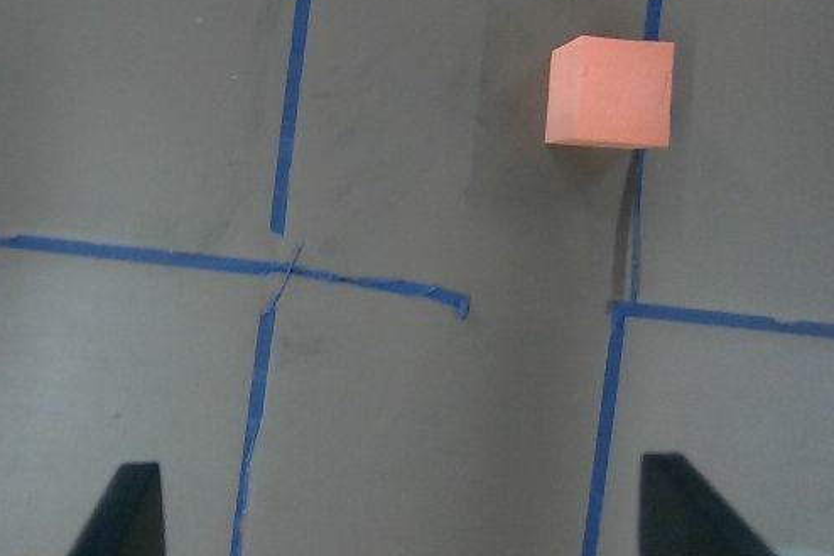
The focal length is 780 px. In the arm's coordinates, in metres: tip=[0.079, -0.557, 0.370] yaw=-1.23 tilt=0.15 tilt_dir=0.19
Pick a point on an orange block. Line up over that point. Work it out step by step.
Orange block: pixel (610, 85)
Spot straight below the gripper: (349, 302)
Offset right in the image ≈ 0.158 m
Offset up in the image ≈ 0.133 m
Image right, in the arm's axes = (cos(yaw), sin(yaw)) = (cos(-1.23), sin(-1.23)) = (0.334, -0.942)
Image up, in the arm's axes = (-sin(yaw), cos(yaw)) = (0.942, 0.334)
Move = offset right × image right + offset up × image up = 0.158 × (0.334, -0.942) + 0.133 × (0.942, 0.334) = (0.178, -0.104) m
Goal = tip + move = (0.079, -0.557) + (0.178, -0.104) = (0.257, -0.661) m
Distance to move = √(0.178² + (-0.104)²) = 0.206 m
Lined up before moving (within 0.02 m)? 0.206 ≥ 0.02, so no
